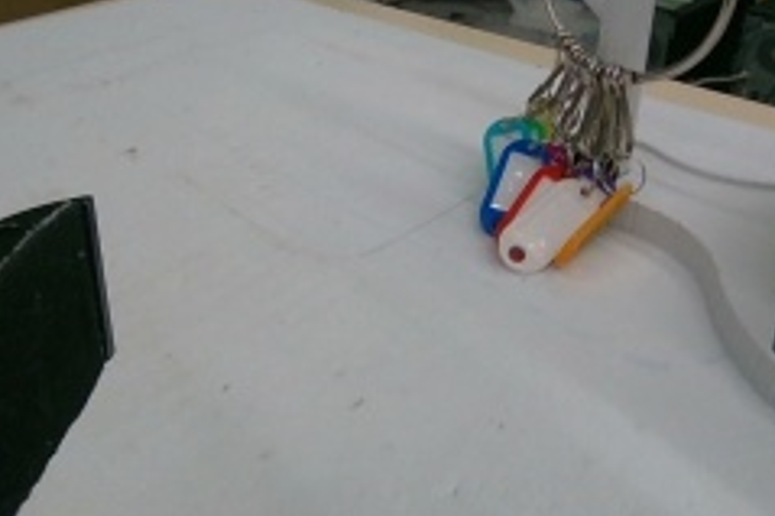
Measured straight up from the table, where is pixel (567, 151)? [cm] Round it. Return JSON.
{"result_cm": 3}

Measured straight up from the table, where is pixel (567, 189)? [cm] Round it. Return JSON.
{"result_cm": 2}

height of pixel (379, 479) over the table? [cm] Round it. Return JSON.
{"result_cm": 0}

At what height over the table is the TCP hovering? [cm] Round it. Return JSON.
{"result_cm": 11}

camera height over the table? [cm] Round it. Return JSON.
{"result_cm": 17}

